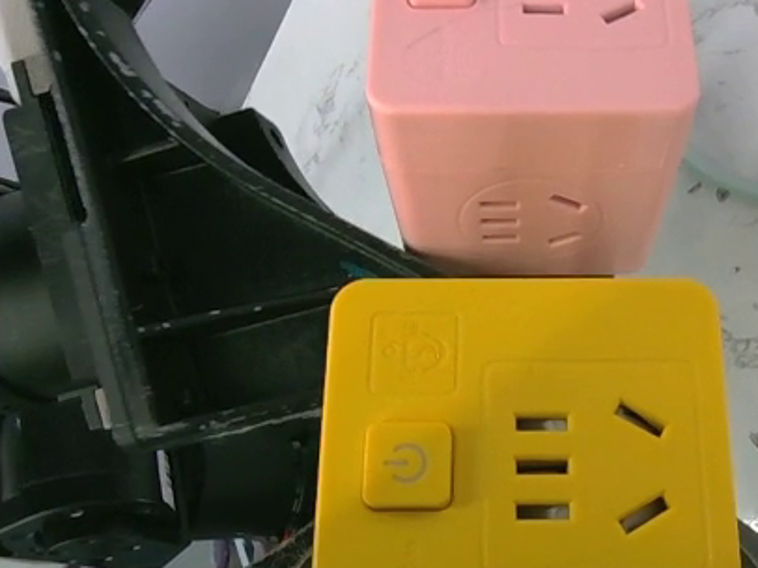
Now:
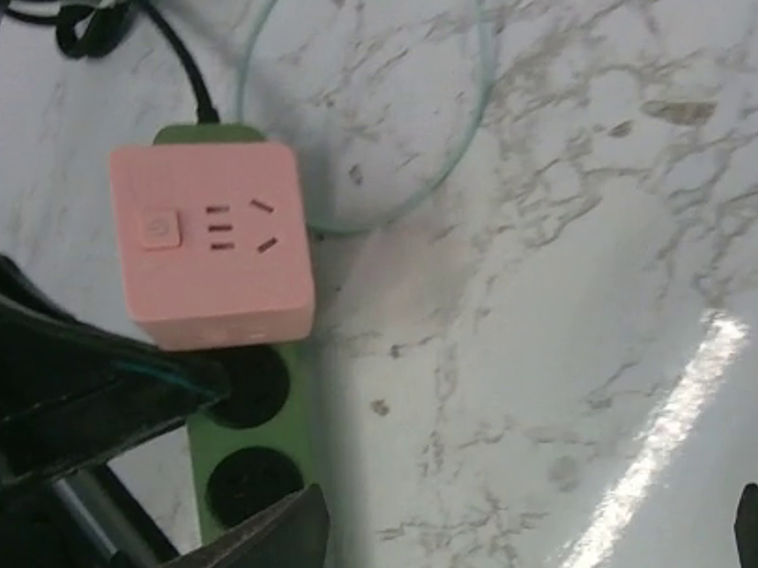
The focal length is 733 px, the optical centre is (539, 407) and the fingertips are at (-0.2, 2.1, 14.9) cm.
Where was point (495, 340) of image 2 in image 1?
out of view
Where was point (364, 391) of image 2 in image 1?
[746, 415]
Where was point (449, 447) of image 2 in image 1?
out of view
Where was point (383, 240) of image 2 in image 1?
out of view
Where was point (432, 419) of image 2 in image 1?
out of view
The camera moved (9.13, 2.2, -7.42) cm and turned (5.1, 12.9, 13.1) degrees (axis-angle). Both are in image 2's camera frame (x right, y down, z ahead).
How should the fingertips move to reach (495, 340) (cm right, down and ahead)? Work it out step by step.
Match in image 1: out of view, so can't triangulate
Depth by eye ≈ 28.8 cm
Right of the camera = (x - centre x) * depth / focal length = (495 - 539) * 28.8 / 733 = -1.7 cm
Down from the camera = (y - centre y) * depth / focal length = (340 - 407) * 28.8 / 733 = -2.6 cm
From the fingertips = (right, down, depth) - fingertips = (-1.7, -2.6, 28.8) - (-0.2, 2.1, 14.9) = (-1.5, -4.7, 13.9) cm
Between the fingers? no
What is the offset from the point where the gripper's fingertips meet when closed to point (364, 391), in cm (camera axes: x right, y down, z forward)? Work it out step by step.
Match in image 1: (746, 415)
Lens distortion: small
Without the rotation = (746, 415) rotated by (-5.1, -12.9, -13.1) degrees = (581, 452)
Shift in x = 581 - 364 = 217 px
Pixels from centre = 581 - 539 = 42 px
Depth = (focal length * move right - pixels from centre * move ahead) / shift = (733 * 9.13 - 42 * (-7.42)) / 217 = (6692.29 - (-311.64)) / 217 = 7003.93 / 217 = 32.3 cm
Right of the camera = (x - centre x) * depth / focal length = (364 - 539) * 32.3 / 733 = -7.7 cm
Down from the camera = (y - centre y) * depth / focal length = (391 - 407) * 32.3 / 733 = -0.7 cm
From the fingertips = (right, down, depth) - fingertips = (-7.7, -0.7, 32.3) - (-0.2, 2.1, 14.9) = (-7.5, -2.8, 17.4) cm
Between the fingers? no
